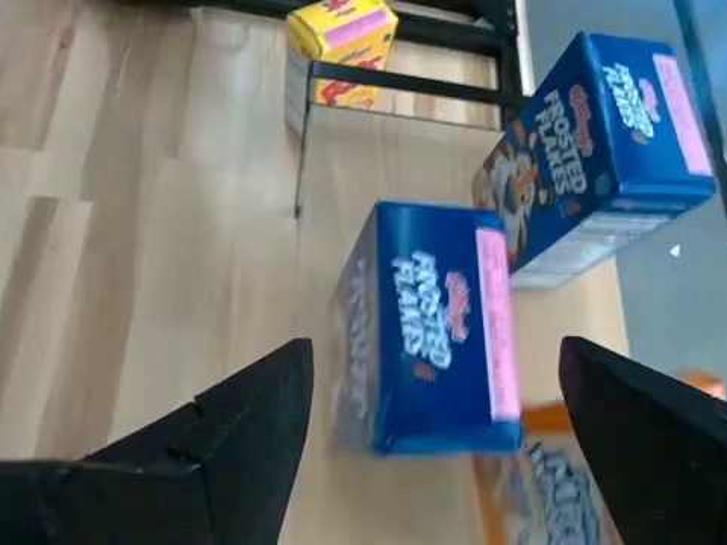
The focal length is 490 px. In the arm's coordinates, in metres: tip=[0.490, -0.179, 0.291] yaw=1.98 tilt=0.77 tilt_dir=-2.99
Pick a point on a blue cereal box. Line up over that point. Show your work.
Blue cereal box: pixel (423, 327)
Spot straight below the gripper: (418, 374)
Offset right in the picture ≈ 0.001 m
Offset up in the picture ≈ 0.013 m
Picture right, in the arm's axes = (cos(yaw), sin(yaw)) = (cos(1.98), sin(1.98)) = (-0.398, 0.917)
Picture up, in the arm's axes = (-sin(yaw), cos(yaw)) = (-0.917, -0.398)
Move = offset right * picture right + offset up * picture up = 0.001 * (-0.398, 0.917) + 0.013 * (-0.917, -0.398) = (-0.012, -0.004) m
New position = tip + move = (0.490, -0.179) + (-0.012, -0.004) = (0.478, -0.183) m
Distance to move = sqrt((-0.012)^2 + (-0.004)^2) = 0.013 m
Lined up to begin with (within 0.02 m)? 0.013 < 0.02, so yes
